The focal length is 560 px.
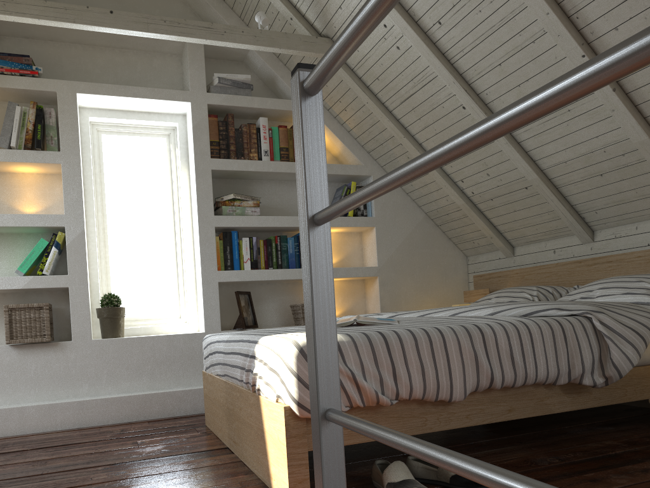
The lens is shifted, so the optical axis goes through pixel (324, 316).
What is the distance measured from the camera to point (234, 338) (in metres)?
2.11

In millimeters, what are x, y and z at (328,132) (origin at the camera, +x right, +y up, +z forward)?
(22, 1170, 3550)

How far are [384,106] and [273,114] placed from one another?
76 centimetres

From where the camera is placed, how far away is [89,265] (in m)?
3.18

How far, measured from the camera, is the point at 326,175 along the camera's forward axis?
0.72 metres

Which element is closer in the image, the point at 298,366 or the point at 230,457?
the point at 298,366

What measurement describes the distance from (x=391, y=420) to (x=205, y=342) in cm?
132

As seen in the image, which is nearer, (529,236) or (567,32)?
(567,32)

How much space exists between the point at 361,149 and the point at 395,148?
0.29m

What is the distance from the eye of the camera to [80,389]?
2.96 metres

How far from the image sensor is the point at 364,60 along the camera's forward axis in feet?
9.59

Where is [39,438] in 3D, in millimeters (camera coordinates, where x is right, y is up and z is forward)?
(-1374, -584, 2687)

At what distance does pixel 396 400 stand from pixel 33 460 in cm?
153

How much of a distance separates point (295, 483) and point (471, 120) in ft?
6.81

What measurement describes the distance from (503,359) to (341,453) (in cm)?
108

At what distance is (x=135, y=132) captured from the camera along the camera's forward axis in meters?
3.38

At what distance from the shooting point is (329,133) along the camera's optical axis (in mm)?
3546

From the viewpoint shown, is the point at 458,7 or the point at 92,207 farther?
the point at 92,207

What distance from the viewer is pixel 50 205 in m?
3.11

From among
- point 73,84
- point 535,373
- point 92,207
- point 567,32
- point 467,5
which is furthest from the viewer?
point 92,207

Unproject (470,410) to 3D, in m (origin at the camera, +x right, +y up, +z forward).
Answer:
(0.44, -0.29, 1.70)

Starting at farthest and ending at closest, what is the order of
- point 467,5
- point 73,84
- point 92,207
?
point 92,207
point 73,84
point 467,5

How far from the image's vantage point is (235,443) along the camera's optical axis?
2.10m
